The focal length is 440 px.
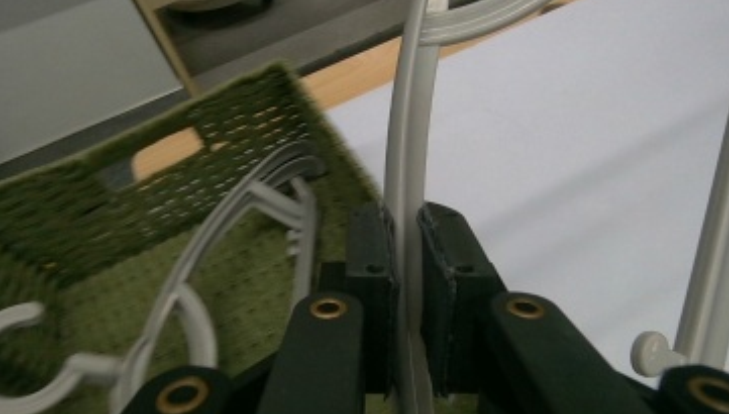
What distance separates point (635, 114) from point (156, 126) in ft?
1.373

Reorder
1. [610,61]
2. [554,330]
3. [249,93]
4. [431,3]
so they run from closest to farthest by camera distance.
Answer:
[554,330] < [431,3] < [249,93] < [610,61]

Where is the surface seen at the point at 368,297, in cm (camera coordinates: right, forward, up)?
(0.1, 7.9, -1.6)

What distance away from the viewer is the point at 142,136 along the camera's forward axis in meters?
0.319

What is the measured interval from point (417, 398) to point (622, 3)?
0.586 metres

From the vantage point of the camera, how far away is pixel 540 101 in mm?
439

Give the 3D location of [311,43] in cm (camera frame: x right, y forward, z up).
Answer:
(-19.3, 160.8, 59.8)

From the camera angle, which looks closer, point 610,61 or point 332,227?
point 332,227

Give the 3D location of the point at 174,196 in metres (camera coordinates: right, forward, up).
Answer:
(-0.161, 0.368, 0.008)

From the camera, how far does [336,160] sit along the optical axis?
31.3 centimetres

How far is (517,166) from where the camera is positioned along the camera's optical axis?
39.4cm

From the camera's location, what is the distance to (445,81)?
0.474m

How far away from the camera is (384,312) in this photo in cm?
7.9

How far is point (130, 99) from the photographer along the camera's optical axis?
54.32 inches

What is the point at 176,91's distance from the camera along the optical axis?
144.5 cm

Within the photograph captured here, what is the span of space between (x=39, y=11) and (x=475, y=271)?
1431mm

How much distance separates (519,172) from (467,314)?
338mm

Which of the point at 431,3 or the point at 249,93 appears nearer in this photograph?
the point at 431,3

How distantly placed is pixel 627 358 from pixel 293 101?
30.5cm

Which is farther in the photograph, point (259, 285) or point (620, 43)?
point (620, 43)

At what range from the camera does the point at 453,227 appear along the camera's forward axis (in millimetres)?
94

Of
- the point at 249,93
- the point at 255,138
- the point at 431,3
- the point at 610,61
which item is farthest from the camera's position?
the point at 610,61

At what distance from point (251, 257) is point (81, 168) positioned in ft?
0.459
